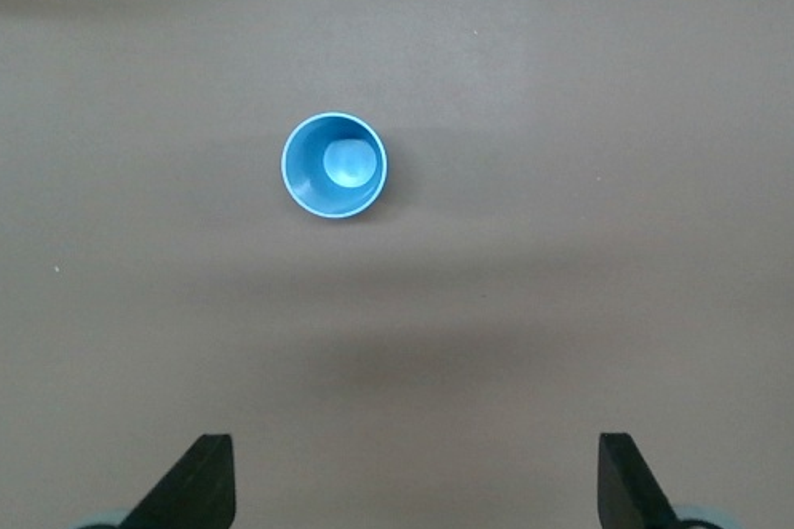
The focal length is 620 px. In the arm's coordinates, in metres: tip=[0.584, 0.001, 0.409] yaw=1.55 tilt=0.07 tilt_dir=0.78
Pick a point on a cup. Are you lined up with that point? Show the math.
Cup: pixel (334, 165)
Spot straight below the gripper: (423, 218)
Offset right in the image ~ -0.078 m
Offset up in the image ~ 0.052 m
Image right, in the arm's axes = (cos(yaw), sin(yaw)) = (cos(1.55), sin(1.55)) = (0.021, 1.000)
Image up, in the arm's axes = (-sin(yaw), cos(yaw)) = (-1.000, 0.021)
Move = offset right * image right + offset up * image up = -0.078 * (0.021, 1.000) + 0.052 * (-1.000, 0.021) = (-0.054, -0.077) m
Target = tip + move = (0.584, 0.001) + (-0.054, -0.077) = (0.530, -0.076) m
Length of the move = sqrt((-0.054)**2 + (-0.077)**2) = 0.094 m
Lined up (within 0.02 m)? 0.094 >= 0.02, so no
